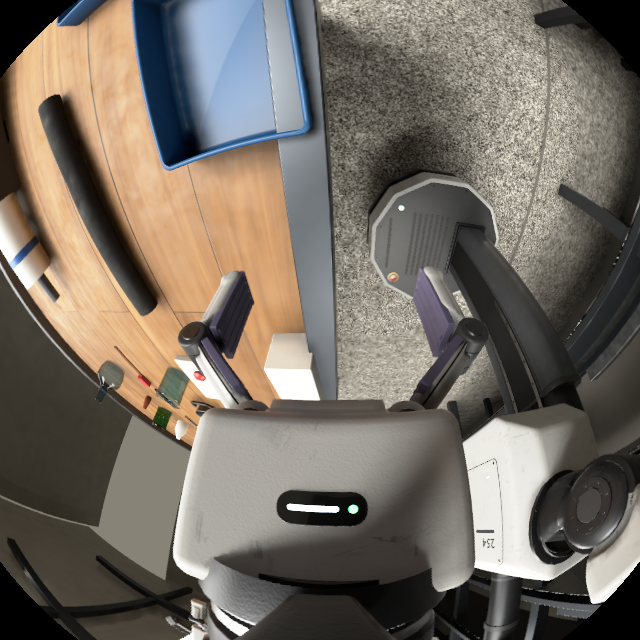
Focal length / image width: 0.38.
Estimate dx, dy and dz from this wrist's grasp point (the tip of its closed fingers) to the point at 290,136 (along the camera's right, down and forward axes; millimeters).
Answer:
(-29, -117, 10)

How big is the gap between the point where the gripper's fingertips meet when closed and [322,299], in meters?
0.14

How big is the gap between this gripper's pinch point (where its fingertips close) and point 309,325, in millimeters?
174

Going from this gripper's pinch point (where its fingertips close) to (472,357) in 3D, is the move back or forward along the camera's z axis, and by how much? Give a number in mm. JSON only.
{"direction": "back", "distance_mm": 45}

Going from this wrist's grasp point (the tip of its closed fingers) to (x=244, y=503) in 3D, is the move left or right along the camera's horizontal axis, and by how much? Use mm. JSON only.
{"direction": "left", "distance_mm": 23}

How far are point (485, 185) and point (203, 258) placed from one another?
3.928 ft

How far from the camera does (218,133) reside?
17.2cm

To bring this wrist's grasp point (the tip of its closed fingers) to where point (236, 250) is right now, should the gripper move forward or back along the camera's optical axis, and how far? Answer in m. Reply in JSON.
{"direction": "forward", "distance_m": 0.144}

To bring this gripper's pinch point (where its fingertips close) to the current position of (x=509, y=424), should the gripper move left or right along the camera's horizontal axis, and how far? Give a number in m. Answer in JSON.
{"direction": "right", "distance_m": 0.259}

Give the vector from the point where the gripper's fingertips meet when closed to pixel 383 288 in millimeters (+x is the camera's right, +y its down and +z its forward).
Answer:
(354, -158, 1198)

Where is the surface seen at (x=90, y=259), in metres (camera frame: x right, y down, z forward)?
(-0.426, -0.112, 0.294)

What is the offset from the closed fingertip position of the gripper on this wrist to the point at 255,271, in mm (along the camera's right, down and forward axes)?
(-90, -42, 165)

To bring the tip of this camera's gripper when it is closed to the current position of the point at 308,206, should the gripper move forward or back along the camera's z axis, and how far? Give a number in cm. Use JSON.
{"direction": "forward", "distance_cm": 6.0}

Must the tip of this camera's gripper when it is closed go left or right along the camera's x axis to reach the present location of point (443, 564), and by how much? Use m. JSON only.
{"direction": "right", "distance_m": 0.019}

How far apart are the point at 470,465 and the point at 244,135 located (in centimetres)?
55.9

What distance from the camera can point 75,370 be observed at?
9.987 feet

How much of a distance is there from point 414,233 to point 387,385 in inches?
63.13

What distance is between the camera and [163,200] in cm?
22.8

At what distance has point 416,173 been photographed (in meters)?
0.77

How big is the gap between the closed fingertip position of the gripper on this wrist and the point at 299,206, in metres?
0.10
